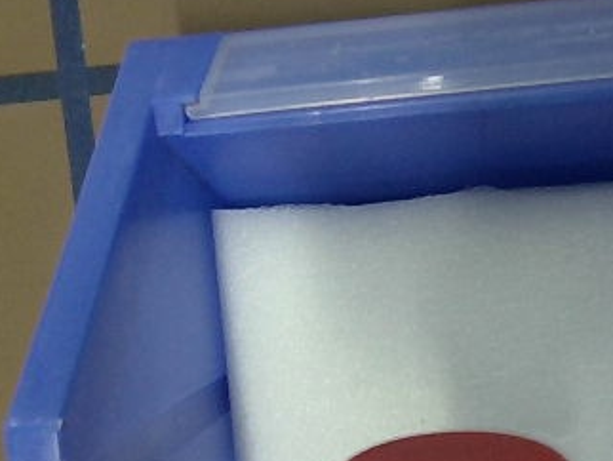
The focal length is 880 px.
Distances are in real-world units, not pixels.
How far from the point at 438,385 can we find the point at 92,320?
0.384ft

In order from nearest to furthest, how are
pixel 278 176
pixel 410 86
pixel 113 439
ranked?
pixel 113 439 → pixel 410 86 → pixel 278 176

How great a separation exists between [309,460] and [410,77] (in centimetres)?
12.3

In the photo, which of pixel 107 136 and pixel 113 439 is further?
pixel 107 136

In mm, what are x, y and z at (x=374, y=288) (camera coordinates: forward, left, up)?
(273, -21, -18)

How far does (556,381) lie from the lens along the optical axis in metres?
0.263

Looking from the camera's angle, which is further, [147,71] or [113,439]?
[147,71]

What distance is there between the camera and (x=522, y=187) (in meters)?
0.267

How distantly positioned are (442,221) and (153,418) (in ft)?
0.342

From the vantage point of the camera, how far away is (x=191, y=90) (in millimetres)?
246

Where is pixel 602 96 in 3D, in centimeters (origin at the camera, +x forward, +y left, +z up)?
(22.8, -7.8, 3.6)

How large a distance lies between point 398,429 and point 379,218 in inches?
2.62

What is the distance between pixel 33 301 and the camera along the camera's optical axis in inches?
12.77

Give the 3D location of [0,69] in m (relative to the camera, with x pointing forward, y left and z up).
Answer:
(0.323, 0.104, 0.055)

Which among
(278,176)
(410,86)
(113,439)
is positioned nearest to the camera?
(113,439)

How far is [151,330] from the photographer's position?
8.99 inches

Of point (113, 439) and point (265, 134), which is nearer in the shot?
point (113, 439)

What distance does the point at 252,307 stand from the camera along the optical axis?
10.98 inches

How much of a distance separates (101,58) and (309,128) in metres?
0.107

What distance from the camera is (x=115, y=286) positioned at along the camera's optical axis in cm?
21.1

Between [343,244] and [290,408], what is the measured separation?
0.179ft

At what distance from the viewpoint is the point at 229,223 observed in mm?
279

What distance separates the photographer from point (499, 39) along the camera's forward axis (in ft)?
0.790
